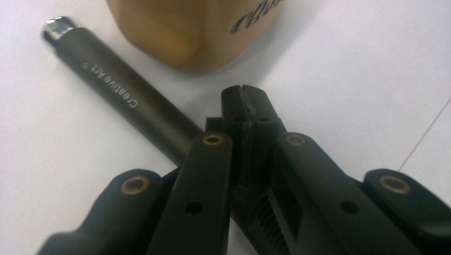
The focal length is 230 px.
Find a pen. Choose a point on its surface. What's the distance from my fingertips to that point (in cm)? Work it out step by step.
Where the fingertips would meet: at (235, 117), depth ~ 10.8 cm
Pen: at (119, 96), depth ~ 9.7 cm
Ahead = object depth - fingertip depth = 9.7 - 10.8 = -1.1 cm
Right of the fingertips ~ -4.9 cm
Down from the fingertips ~ -0.9 cm
Total distance = sqrt(ahead**2 + right**2 + down**2) = sqrt((-1.1)**2 + (-4.9)**2 + (-0.9)**2) = 5.1 cm
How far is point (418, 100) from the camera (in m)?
0.117
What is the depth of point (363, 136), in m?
0.113
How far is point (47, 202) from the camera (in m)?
0.103
